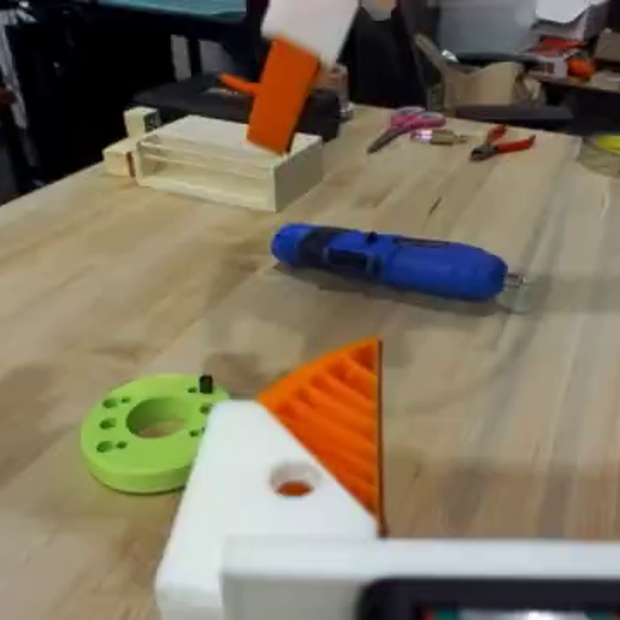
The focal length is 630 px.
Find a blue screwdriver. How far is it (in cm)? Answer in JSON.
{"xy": [436, 267], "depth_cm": 51.1}
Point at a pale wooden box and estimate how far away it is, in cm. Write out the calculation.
Pixel: (195, 157)
Endpoints: (134, 147), (321, 178)
Span in the image = sqrt((321 - 134)**2 + (178 - 147)**2) = 190 px
Real span ~ 21.4 cm
Distance from the camera = focal length * real span / span in the image = 630 * 21.4 / 190 = 71.0 cm
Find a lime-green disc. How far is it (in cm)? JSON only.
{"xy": [142, 431], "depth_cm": 39.0}
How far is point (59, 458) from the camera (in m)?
0.374
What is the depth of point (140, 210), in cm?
66.9
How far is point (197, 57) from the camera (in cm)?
233.3
